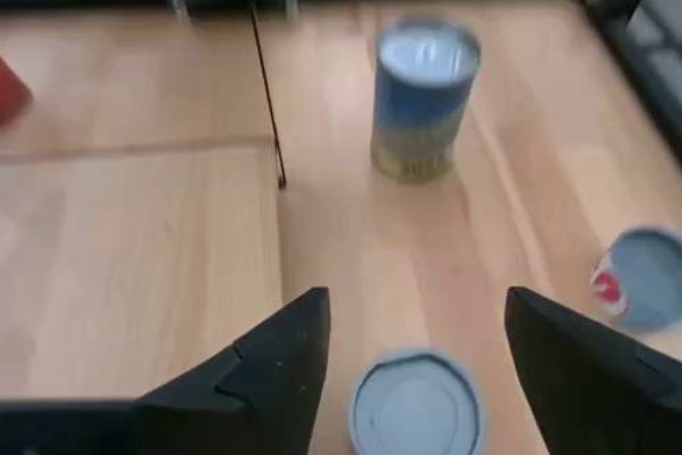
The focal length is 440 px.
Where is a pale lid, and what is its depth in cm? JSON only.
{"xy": [418, 414], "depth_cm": 21.0}
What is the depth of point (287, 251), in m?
0.31
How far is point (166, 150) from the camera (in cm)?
29.4
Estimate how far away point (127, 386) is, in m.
0.22
